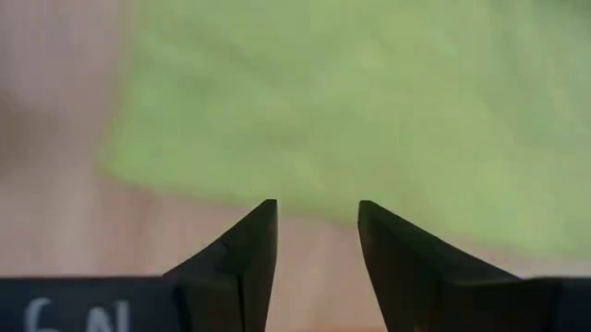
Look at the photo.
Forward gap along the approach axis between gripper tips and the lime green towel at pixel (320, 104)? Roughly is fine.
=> 6 centimetres more.
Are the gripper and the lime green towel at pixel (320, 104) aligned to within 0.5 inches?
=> No
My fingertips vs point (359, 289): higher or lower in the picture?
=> In the picture, the fingertips appear higher than point (359, 289).
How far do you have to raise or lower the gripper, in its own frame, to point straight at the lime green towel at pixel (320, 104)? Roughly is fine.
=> Move the gripper 3 centimetres up.
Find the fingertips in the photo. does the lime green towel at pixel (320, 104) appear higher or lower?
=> The lime green towel at pixel (320, 104) is higher in the photo.
